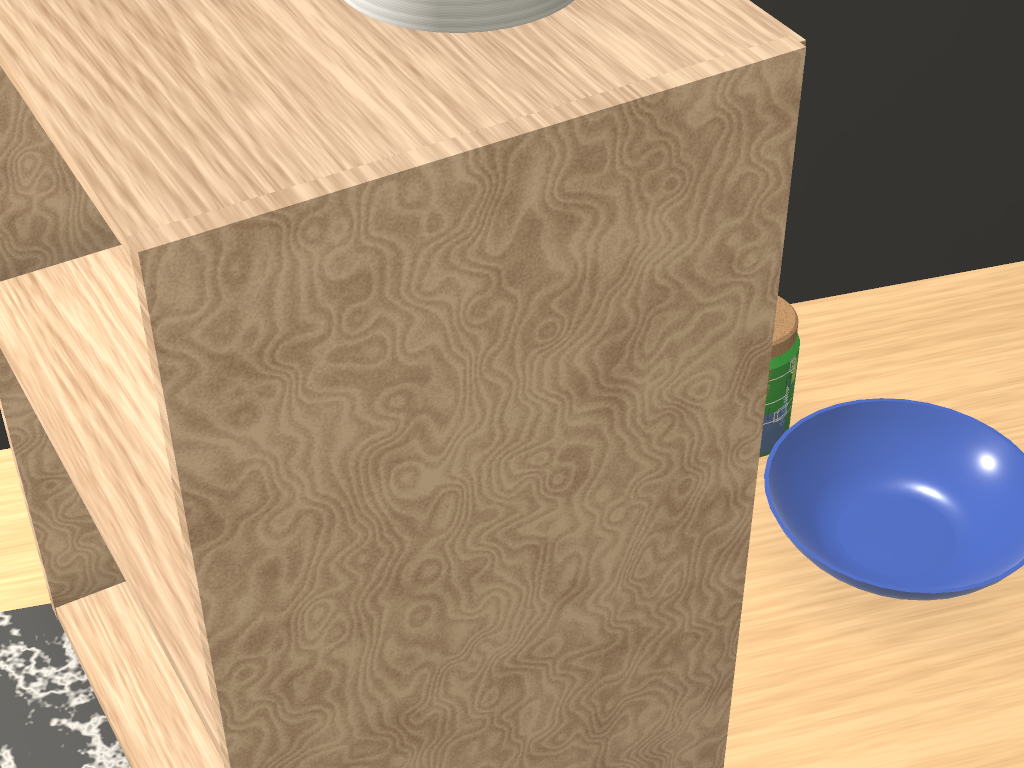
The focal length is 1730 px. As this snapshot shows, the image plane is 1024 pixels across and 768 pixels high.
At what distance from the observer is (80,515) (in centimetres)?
105.8

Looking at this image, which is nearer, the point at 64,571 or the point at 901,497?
the point at 64,571

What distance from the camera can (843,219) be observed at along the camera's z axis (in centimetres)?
156.4

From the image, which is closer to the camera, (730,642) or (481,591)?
(481,591)

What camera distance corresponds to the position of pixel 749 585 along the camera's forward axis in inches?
43.92

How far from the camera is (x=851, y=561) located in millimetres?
1125

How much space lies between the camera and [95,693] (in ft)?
3.433

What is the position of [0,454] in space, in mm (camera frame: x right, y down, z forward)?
(-360, 50, 1217)

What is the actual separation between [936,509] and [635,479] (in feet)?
1.673

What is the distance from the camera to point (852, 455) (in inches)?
46.63

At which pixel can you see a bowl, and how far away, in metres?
(900,497), 1.171 metres

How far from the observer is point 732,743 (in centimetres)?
101.9

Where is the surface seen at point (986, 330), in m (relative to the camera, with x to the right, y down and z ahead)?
(0.361, -0.041, 1.316)

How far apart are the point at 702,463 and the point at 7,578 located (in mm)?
577

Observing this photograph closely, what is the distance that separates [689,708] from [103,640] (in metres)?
0.412

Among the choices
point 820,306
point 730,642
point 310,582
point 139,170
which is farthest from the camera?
point 820,306

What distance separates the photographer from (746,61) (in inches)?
24.04

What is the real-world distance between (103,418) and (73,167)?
0.294 m
